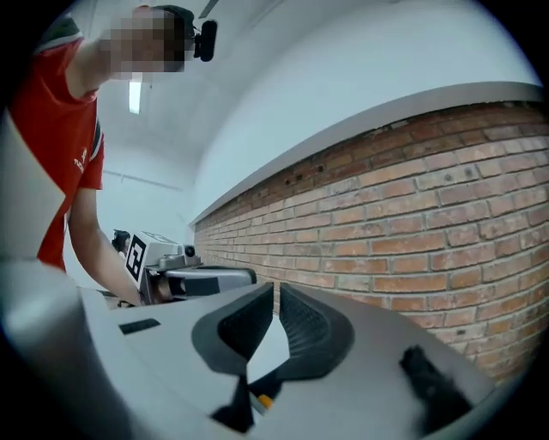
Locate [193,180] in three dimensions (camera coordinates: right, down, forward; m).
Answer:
(-1.770, -0.851, 2.460)

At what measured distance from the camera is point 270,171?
673 mm

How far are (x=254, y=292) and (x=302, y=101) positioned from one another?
29.68 inches

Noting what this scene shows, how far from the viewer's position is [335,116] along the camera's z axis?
0.360 meters

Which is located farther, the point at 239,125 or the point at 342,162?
the point at 239,125

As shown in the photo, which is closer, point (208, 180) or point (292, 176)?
point (292, 176)

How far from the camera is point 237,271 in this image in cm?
13.4

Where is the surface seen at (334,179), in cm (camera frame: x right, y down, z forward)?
(24.3, -16.9, 49.2)

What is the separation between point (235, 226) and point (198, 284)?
0.941 m

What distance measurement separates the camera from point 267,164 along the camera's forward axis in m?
0.610

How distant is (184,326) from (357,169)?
0.574m

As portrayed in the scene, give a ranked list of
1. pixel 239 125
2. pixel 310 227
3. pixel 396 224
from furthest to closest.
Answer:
pixel 239 125 → pixel 310 227 → pixel 396 224

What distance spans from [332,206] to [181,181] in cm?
295.2

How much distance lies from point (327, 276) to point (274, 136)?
68.6 centimetres

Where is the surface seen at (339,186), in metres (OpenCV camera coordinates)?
(0.251, -0.136, 0.475)

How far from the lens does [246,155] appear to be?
30.81 inches

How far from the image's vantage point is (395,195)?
0.328 meters

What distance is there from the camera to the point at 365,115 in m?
0.305

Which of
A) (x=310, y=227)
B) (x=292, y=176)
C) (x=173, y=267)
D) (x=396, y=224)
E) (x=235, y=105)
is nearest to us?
(x=173, y=267)

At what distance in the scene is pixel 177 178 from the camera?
2276mm

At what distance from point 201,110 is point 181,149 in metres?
1.204

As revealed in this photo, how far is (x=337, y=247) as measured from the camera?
44.7cm

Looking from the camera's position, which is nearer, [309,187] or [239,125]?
[309,187]
